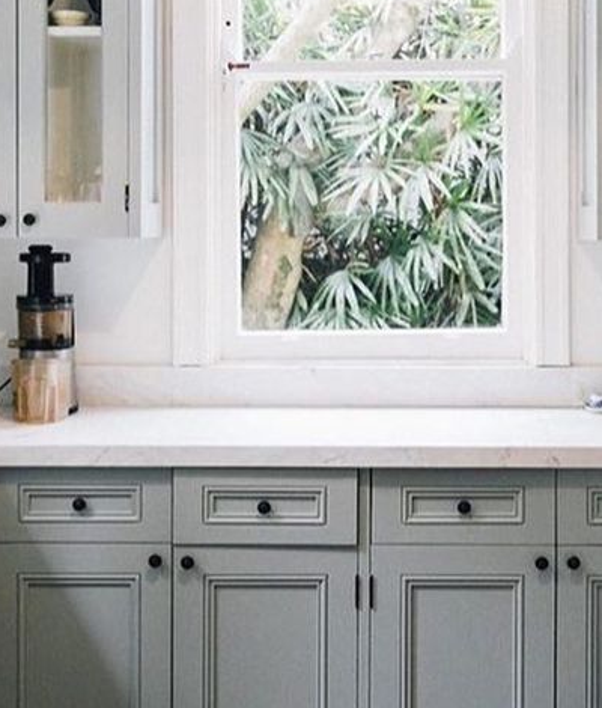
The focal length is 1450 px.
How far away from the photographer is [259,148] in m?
3.90

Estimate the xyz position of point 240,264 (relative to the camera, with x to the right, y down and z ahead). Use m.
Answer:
(-0.16, -0.24, 3.90)

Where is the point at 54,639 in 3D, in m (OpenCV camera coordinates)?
(-0.53, 0.62, 3.12)

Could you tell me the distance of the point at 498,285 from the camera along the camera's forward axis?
12.7 feet

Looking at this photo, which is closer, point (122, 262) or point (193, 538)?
point (193, 538)

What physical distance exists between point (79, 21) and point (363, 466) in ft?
4.22

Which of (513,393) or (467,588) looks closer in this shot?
(467,588)

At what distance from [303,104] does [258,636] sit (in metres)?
1.49

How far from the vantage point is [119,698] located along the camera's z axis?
3.12m

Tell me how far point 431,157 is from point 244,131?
1.64 feet

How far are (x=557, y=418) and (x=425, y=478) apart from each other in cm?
57

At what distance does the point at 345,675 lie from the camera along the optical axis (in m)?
3.10

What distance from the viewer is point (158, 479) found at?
312cm

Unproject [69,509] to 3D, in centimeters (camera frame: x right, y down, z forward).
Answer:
(-50, 34, 313)

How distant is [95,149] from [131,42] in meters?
0.26

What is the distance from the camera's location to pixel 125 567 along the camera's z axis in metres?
3.12

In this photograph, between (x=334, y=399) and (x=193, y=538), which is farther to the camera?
(x=334, y=399)

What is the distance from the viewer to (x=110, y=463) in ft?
10.1

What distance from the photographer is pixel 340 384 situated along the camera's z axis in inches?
148

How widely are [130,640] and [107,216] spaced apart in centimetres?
101

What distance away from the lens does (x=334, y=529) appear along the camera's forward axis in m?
3.09
